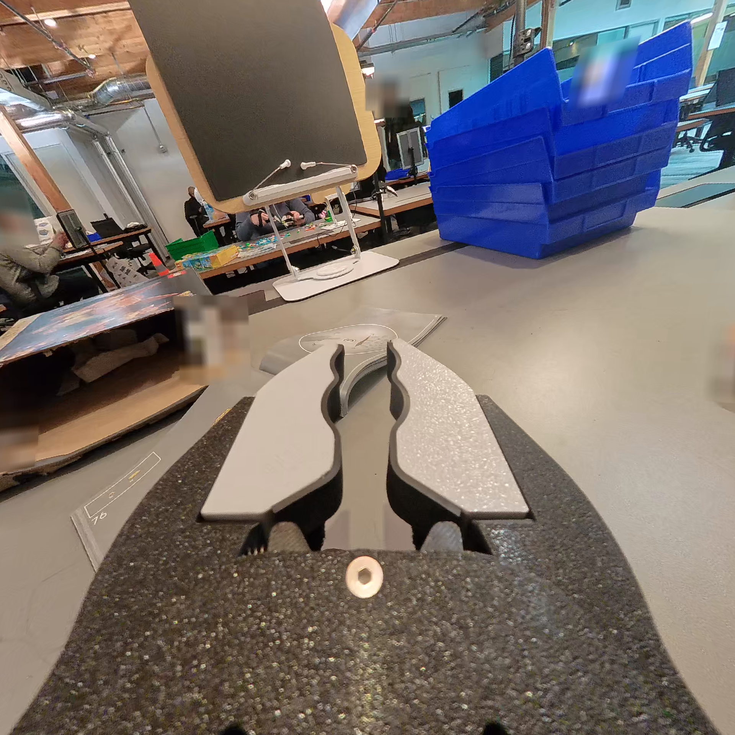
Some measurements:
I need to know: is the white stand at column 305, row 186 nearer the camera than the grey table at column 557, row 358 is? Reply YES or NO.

NO

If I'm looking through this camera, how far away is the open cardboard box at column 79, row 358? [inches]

17.0in

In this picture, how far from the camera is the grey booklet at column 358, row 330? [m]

0.362m

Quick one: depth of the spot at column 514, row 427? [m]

0.083m

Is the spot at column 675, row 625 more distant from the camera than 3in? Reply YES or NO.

YES

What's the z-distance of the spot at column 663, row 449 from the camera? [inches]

7.0in

